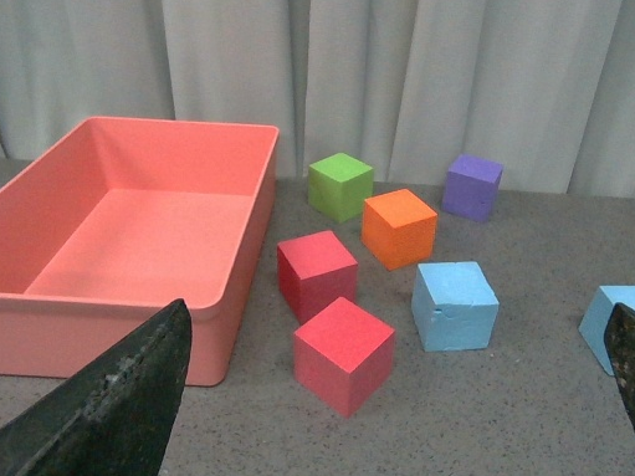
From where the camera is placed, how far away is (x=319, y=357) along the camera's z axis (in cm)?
38.2

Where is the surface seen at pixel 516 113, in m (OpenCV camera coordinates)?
(0.267, -0.167, 0.646)

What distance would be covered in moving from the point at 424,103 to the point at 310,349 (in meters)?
0.388

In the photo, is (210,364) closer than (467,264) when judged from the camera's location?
Yes

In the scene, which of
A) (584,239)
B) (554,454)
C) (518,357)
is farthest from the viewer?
(584,239)

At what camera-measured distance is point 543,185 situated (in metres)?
0.707

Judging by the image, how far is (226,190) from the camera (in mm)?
676

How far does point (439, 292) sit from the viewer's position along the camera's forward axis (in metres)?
0.436

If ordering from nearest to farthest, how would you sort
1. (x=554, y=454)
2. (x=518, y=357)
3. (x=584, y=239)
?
(x=554, y=454) < (x=518, y=357) < (x=584, y=239)

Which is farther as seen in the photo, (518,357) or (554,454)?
(518,357)

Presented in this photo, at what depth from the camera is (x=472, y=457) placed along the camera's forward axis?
37.0cm

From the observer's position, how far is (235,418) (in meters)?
0.398

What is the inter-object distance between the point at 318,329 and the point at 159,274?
0.226 metres

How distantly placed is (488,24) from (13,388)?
2.055 ft

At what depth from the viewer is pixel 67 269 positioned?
1.797ft

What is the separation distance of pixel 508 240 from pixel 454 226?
70 mm

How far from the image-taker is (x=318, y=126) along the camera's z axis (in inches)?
26.45

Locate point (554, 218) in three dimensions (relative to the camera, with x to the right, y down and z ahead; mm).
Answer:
(327, -27, 662)

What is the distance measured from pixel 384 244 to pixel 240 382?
0.217 metres

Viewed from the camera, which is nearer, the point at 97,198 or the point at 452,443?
the point at 452,443

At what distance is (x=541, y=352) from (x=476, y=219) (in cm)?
22.9

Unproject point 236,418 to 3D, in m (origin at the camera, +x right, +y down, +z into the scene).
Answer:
(-0.063, 0.142, 0.398)

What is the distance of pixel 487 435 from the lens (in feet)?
1.262
